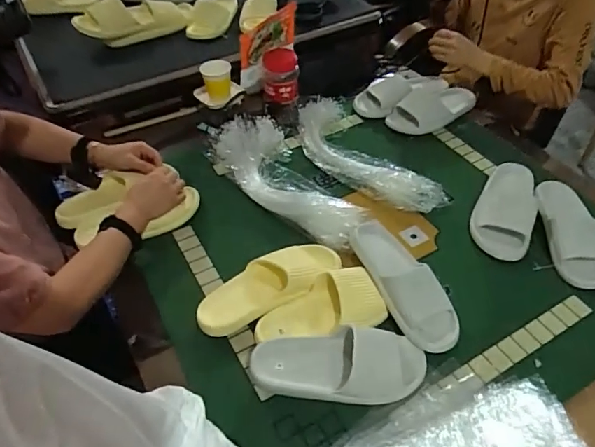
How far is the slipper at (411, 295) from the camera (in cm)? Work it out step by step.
Edge pixels: (366, 221), (447, 351)
True size across the line of sight ≈ 26.2 cm
Size in the image = √((447 − 366)² + (351 − 221)²) = 153 px
Focal length ≈ 470 px
Distance = focal length × true size ÷ size in the image = 470 × 26.2 ÷ 153 = 80.5 cm
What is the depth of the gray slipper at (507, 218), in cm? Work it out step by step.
Edge pixels: (516, 163), (493, 258)
True size across the line of sight ≈ 19.6 cm
Size in the image = √((516 − 493)² + (258 − 163)²) = 98 px
Distance = focal length × true size ÷ size in the image = 470 × 19.6 ÷ 98 = 94.0 cm
